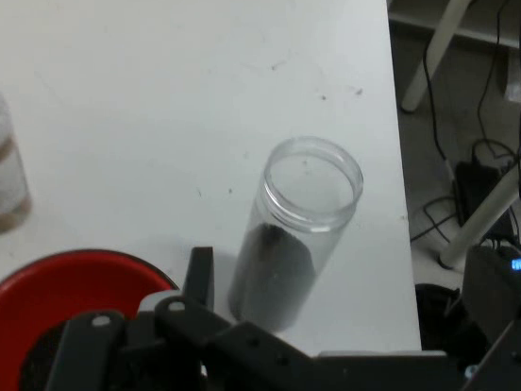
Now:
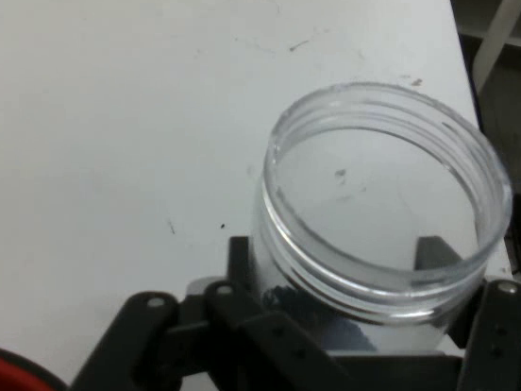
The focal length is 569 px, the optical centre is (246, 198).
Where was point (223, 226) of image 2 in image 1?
[230, 190]
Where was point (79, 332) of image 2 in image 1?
[150, 253]
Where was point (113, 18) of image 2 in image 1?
[149, 45]
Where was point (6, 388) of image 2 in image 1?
[128, 274]
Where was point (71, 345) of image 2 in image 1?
[146, 260]
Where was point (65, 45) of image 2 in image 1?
[119, 67]
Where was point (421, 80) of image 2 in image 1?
[362, 90]
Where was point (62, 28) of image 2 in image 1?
[115, 54]
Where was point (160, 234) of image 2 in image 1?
[192, 197]
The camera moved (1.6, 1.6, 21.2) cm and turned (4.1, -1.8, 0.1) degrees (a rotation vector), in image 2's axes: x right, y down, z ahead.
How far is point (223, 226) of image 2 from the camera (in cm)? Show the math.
Same point in image 1: (230, 190)
Lens distortion: small
Without the rotation = (230, 190) rotated by (-4.1, 1.8, -0.1) degrees = (248, 231)
Shift in x = 248 − 223 = 25 px
Pixels from centre = 248 − 246 = 2 px
Depth = (focal length × move right − pixels from centre × move ahead) ÷ shift = (569 × 1.6 − 2 × 21.2) ÷ 25 = (910.4 − 42.4) ÷ 25 = 868 ÷ 25 = 34.7 cm
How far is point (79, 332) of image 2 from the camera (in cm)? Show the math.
Same point in image 1: (150, 253)
Lens distortion: small
Without the rotation = (150, 253) rotated by (-4.1, 1.8, -0.1) degrees = (168, 294)
Shift in x = 168 − 79 = 89 px
Pixels from centre = 168 − 246 = -78 px
Depth = (focal length × move right − pixels from centre × move ahead) ÷ shift = (569 × 1.6 − (-78) × 21.2) ÷ 89 = (910.4 − (-1653.6)) ÷ 89 = 2564 ÷ 89 = 28.8 cm
